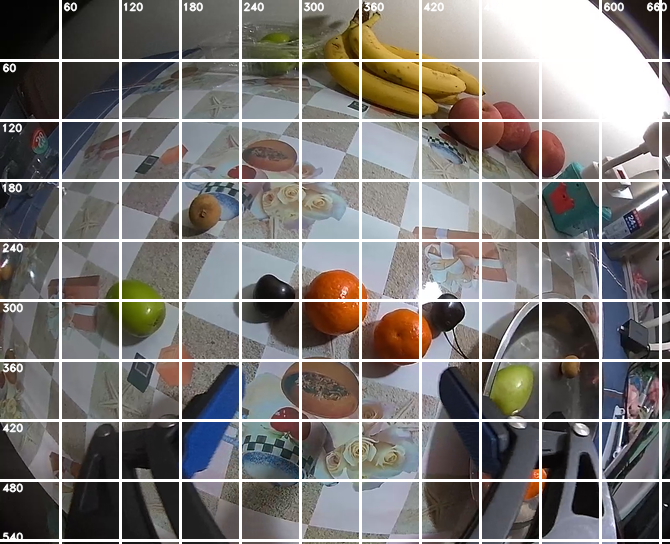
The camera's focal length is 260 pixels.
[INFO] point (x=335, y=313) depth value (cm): 14.4
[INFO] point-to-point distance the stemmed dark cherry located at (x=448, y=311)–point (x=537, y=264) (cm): 16.2
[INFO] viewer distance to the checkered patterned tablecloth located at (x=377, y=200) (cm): 20.7
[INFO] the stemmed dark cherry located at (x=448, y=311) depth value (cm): 16.9
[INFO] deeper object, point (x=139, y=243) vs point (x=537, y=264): point (x=537, y=264)
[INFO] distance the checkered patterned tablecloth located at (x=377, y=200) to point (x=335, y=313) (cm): 11.5
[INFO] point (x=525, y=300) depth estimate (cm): 20.8
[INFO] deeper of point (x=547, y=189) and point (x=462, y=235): point (x=547, y=189)
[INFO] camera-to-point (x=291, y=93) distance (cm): 23.2
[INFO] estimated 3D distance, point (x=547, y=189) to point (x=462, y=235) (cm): 21.6
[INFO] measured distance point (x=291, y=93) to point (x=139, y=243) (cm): 23.4
